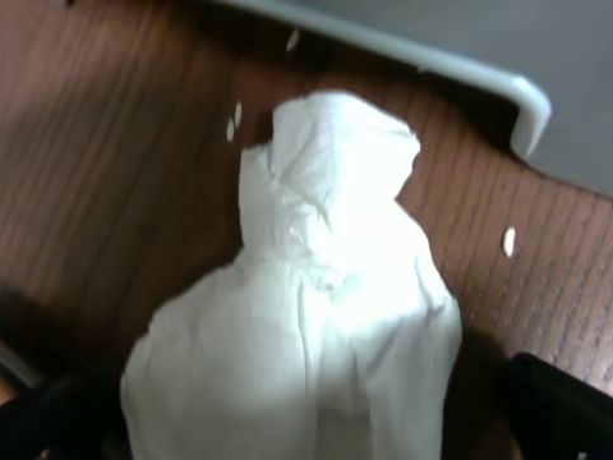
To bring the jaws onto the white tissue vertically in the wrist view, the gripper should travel 0.4 inches up.
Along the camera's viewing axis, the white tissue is 3.3 inches out.
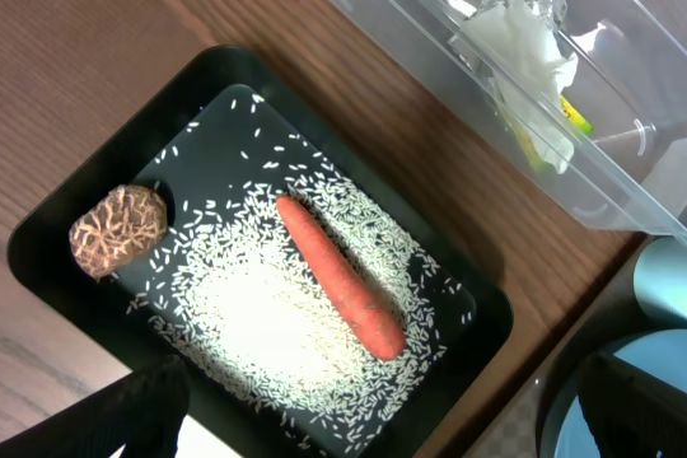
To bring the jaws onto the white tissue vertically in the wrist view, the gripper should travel 2.7 inches up.
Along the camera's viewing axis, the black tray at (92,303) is 10.3 inches out.
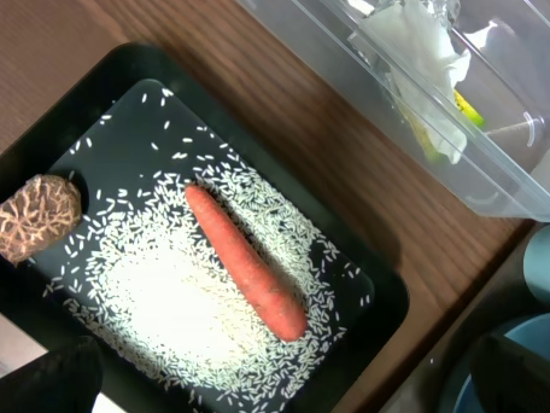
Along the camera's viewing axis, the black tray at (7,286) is 10.3 inches out.
